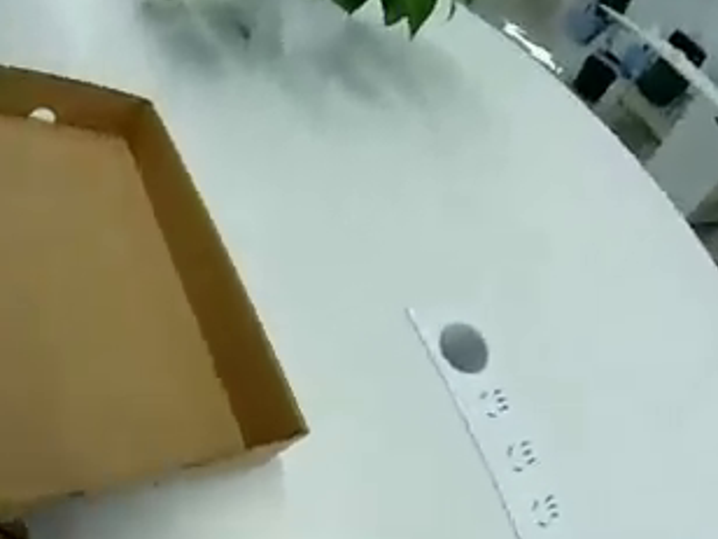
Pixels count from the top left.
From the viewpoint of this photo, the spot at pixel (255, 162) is 41.6 cm away.
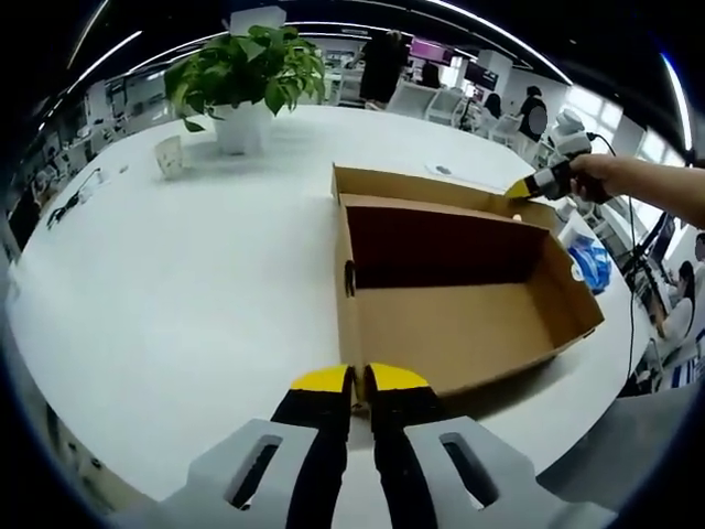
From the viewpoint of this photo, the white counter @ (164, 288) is 20.4 cm away.
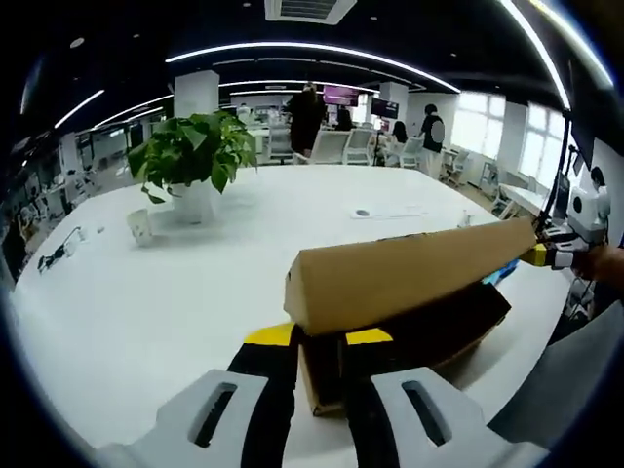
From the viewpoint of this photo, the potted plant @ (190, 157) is 36.7 cm away.
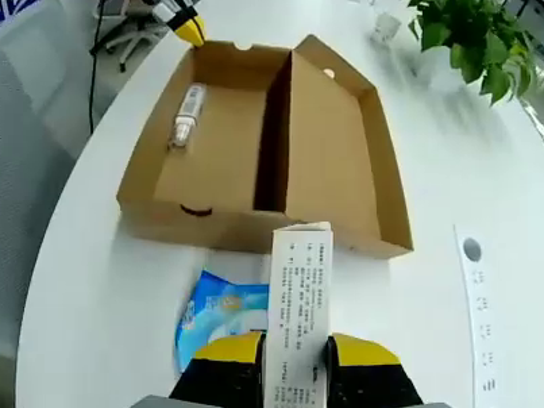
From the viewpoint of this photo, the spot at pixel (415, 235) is 35.4 cm away.
